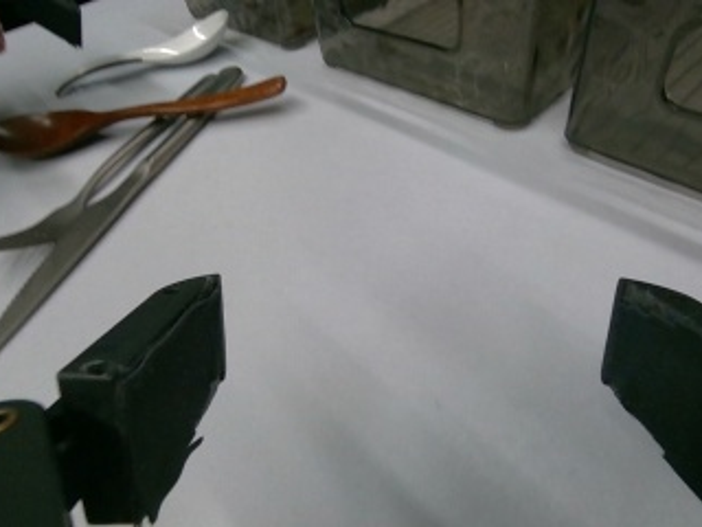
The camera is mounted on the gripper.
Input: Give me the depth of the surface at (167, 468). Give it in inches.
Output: 2.8 inches.
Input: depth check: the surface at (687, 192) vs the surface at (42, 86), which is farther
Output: The surface at (42, 86).
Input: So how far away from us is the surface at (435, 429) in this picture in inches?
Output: 5.4 inches.
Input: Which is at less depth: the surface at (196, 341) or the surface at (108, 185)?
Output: The surface at (196, 341).
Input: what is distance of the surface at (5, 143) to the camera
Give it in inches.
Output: 11.0 inches.
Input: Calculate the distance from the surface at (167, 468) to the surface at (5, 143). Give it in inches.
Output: 11.3 inches.
